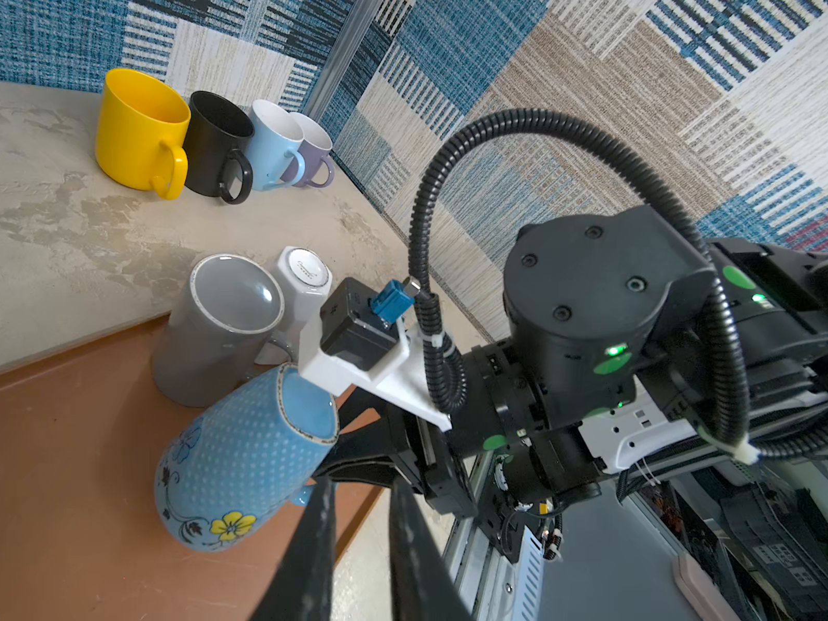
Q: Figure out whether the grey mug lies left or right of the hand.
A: left
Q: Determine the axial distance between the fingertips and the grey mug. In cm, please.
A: ~15.9 cm
